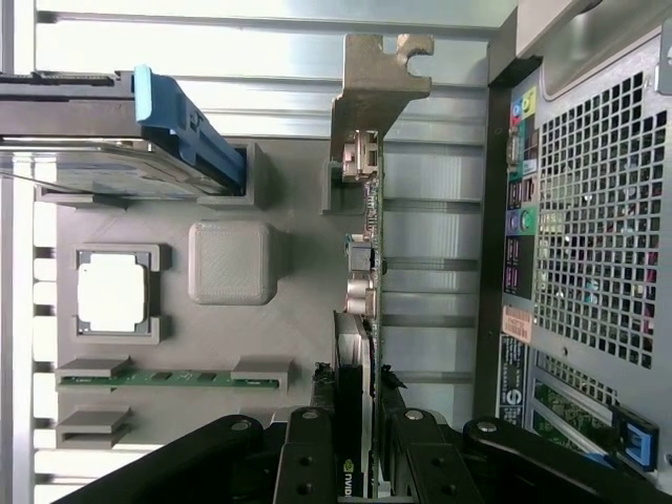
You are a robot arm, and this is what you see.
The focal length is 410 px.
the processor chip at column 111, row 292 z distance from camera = 0.262 meters.
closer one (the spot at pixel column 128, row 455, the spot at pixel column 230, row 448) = The spot at pixel column 230, row 448.
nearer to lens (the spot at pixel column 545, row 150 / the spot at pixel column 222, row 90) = The spot at pixel column 545, row 150.
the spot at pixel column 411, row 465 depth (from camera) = 0.080 meters.
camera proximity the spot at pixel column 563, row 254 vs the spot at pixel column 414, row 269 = The spot at pixel column 563, row 254.
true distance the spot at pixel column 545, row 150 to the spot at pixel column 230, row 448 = 0.219 meters.
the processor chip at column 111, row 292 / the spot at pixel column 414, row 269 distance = 0.200 meters.
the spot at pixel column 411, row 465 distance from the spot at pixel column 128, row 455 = 0.282 meters.
